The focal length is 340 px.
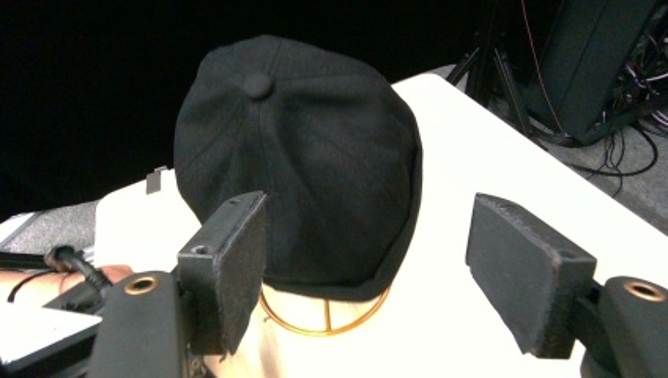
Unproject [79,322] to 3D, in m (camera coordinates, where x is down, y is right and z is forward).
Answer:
(0.069, -0.132, 0.176)

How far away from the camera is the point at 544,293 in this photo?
0.07m

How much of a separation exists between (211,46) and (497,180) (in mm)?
940

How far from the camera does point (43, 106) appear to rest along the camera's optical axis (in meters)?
0.97

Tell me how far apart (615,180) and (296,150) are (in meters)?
1.52

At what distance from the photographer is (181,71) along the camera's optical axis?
3.463 feet

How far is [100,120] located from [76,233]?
1.904 feet

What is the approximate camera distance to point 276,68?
7.68 inches

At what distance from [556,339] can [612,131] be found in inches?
65.21

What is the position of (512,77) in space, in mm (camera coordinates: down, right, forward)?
(-452, 731, 1387)

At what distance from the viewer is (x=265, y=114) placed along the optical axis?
0.19 metres

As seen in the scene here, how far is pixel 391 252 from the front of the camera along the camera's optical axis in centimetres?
21.2

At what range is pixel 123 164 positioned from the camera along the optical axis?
3.929ft

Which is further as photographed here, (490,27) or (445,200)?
(490,27)

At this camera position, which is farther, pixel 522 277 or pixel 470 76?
pixel 470 76

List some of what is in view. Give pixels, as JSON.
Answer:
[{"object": "gold wire stand", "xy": [325, 312]}]

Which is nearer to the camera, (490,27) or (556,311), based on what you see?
(556,311)

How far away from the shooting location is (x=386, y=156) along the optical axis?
0.662ft
